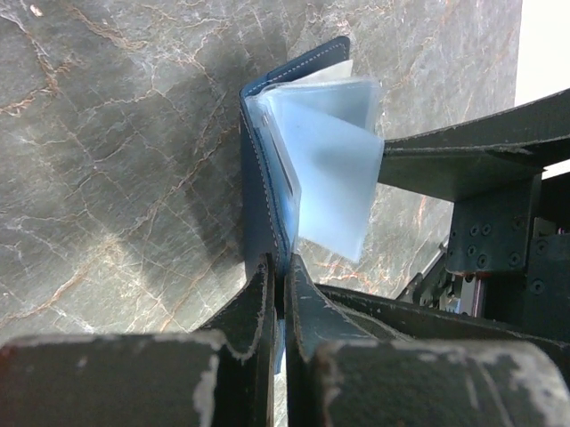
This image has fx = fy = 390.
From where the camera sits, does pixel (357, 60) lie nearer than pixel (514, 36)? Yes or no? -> Yes
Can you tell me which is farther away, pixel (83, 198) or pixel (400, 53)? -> pixel (400, 53)
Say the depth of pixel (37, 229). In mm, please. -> 144
